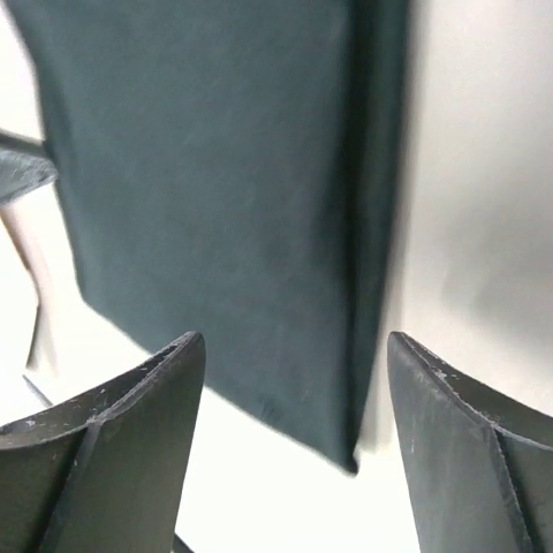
The dark cloth seen at (222,133) sideways from the fingers: how far?
=> Best guess: 31 mm to the left.
how far ahead of the gripper tips is the dark cloth seen at (222,133) along its axis
=> 90 mm.
